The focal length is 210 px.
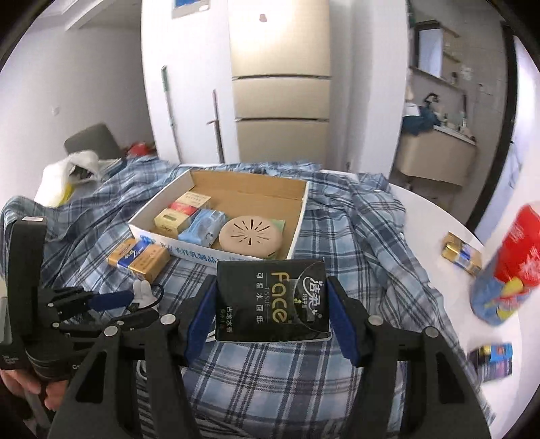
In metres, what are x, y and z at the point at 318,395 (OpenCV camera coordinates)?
(0.044, 0.151, 0.134)

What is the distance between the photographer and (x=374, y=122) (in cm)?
102.4

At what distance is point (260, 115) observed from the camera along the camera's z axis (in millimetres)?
1019

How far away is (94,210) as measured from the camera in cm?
32.5

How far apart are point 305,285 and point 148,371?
0.086 meters

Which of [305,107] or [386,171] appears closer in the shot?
[305,107]

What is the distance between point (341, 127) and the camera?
4.803 ft

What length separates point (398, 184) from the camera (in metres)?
1.636

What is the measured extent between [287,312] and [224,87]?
1.677 metres

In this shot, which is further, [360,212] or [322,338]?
[360,212]

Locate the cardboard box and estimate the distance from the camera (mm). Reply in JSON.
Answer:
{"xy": [149, 233], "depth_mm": 245}

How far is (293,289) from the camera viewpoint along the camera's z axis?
107 millimetres

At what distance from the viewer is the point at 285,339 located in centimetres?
9.6

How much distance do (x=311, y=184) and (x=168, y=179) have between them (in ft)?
1.052

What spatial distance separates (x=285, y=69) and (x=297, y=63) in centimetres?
7.4

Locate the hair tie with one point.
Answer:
(142, 289)

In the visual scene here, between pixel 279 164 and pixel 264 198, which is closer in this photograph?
pixel 264 198

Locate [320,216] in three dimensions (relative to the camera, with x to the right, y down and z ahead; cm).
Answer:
(8.2, -1.5, 32.9)

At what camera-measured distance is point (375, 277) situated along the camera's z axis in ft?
0.746
